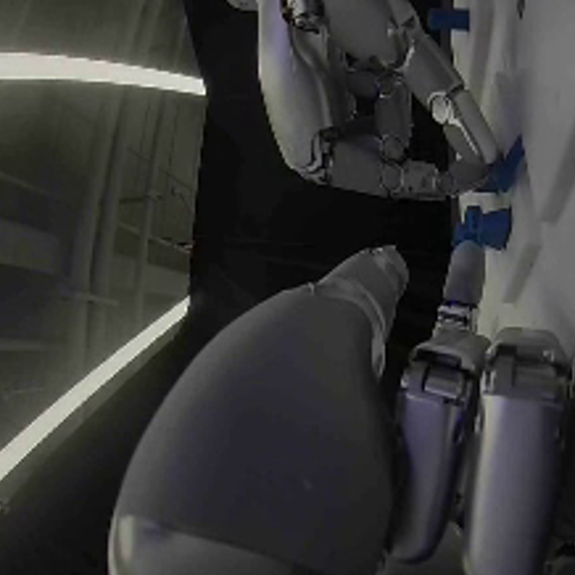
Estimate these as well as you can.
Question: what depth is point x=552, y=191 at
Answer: Approximately 91 millimetres.

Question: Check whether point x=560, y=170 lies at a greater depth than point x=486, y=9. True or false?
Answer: False.

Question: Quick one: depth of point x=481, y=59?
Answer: Approximately 204 millimetres.

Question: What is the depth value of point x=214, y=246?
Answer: Approximately 1947 millimetres.

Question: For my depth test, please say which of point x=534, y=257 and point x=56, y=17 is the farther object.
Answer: Point x=56, y=17.

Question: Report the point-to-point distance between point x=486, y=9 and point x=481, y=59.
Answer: Approximately 31 millimetres.

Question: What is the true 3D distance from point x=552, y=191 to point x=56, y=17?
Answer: Approximately 3250 millimetres.

